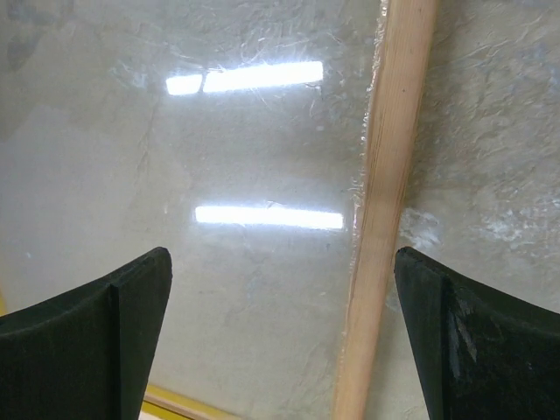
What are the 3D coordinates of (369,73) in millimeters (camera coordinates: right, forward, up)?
(37, 156, 56)

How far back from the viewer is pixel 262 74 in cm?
17.2

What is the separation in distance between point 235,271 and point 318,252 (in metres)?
0.055

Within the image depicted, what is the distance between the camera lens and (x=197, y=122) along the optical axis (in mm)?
194

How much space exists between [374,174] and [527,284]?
84 millimetres

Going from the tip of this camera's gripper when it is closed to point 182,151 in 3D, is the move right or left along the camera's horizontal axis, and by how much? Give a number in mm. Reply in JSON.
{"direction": "left", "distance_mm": 53}

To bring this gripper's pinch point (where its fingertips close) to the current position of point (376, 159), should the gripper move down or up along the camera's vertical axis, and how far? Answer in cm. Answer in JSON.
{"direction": "up", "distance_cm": 4.0}

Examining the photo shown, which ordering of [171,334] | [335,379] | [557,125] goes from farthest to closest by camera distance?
[171,334]
[335,379]
[557,125]

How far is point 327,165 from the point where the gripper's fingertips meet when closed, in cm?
5.2

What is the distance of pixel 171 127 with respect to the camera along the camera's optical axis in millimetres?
201

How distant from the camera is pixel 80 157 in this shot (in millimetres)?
232

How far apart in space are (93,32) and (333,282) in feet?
0.587

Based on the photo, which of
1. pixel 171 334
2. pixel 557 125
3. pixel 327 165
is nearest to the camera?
pixel 557 125

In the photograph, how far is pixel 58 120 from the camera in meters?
0.227

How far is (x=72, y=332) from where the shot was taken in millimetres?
81

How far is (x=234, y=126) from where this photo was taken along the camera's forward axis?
18.7 cm

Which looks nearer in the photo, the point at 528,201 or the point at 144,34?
the point at 528,201

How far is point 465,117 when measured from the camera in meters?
0.149

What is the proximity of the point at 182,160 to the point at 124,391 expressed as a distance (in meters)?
0.127

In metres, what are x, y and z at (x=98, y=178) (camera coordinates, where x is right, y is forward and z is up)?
(-0.111, 0.234, 0.019)

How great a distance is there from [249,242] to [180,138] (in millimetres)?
67

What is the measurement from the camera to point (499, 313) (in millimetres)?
81

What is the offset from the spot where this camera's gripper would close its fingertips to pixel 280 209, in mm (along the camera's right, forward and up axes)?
(-1, 47, 18)

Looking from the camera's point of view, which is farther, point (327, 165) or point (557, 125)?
point (327, 165)

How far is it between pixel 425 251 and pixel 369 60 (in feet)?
0.292

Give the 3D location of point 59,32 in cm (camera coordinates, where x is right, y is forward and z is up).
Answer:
(-11.7, 20.3, 9.4)

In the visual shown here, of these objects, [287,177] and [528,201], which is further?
[287,177]
